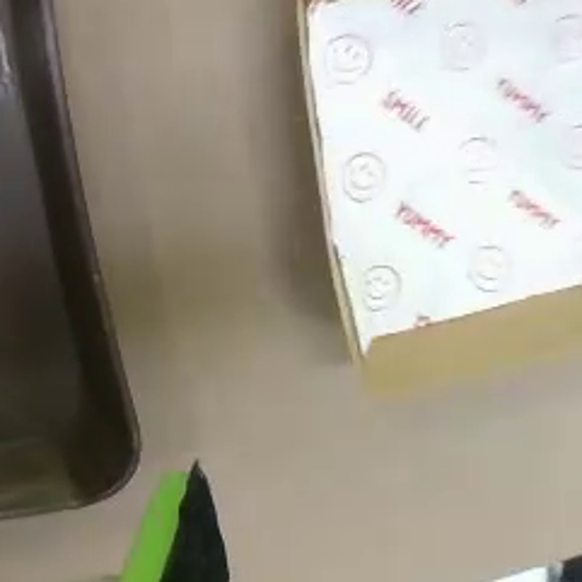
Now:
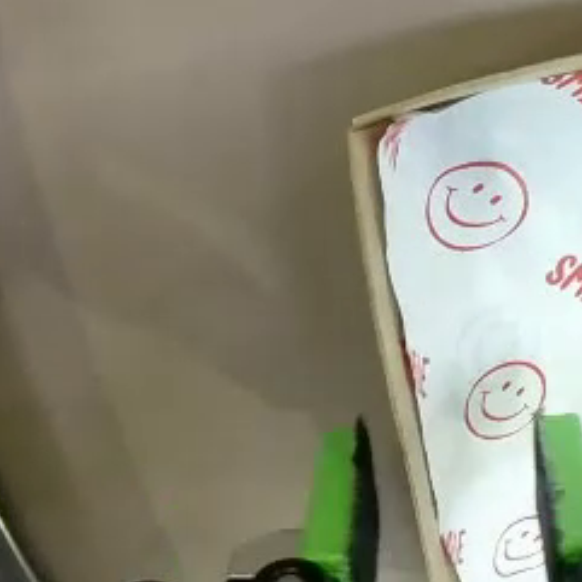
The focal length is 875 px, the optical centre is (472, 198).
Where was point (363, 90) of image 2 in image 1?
[292, 6]
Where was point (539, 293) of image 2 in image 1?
[379, 112]
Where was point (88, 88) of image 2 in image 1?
[158, 0]
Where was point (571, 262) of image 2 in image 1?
[394, 95]
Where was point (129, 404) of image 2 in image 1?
[156, 183]
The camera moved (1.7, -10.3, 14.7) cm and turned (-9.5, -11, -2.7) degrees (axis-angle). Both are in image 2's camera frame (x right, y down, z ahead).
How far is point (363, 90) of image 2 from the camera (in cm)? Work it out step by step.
In image 1: (292, 6)
Lens distortion: too large to triangulate
Depth: about 14.9 cm
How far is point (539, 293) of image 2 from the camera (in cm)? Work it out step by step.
In image 1: (379, 112)
Lens distortion: small
With the camera's turn undone = (379, 112) rotated by (9.5, 11, 2.7) degrees = (555, -39)
Disparity in y = -39 - 293 = -332 px
Pixels from centre = -39 - 198 = -237 px
Depth = (focal length * move down - pixels from centre * move ahead) / disparity = (875 * (-10.3) - (-237) * 14.7) / (-332) = (-9012.5 - (-3483.9)) / (-332) = -5528.6 / (-332) = 16.7 cm
